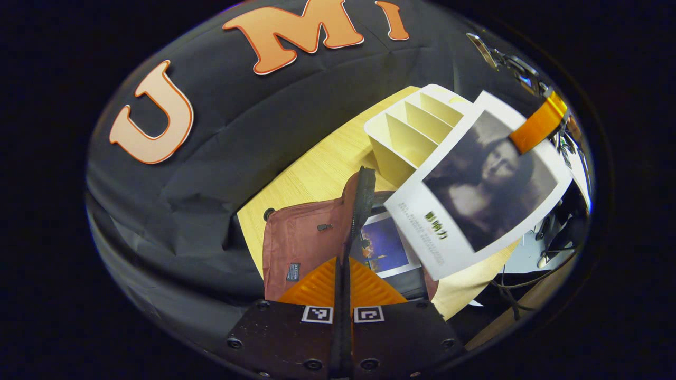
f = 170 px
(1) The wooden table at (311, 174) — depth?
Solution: 22.7 inches
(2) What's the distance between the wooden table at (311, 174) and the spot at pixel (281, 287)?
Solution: 16.4 inches
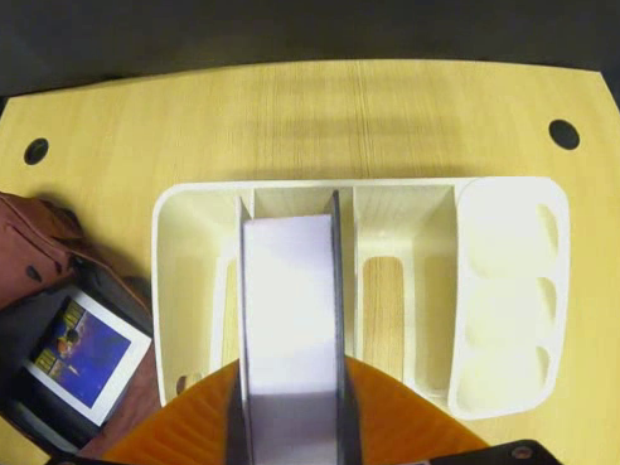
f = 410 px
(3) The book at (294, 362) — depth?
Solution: 5.3 inches
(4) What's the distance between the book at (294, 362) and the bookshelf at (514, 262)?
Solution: 10.2 inches
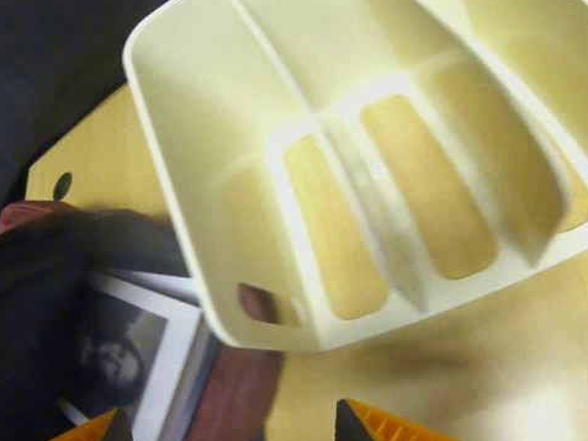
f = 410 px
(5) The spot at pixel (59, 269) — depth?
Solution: 10.7 inches
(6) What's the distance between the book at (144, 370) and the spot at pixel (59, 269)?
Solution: 4.5 inches
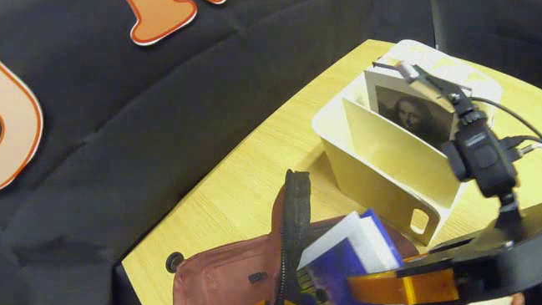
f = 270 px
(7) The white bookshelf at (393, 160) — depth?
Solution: 17.1 inches
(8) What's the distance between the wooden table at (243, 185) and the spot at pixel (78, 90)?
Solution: 16.2 inches
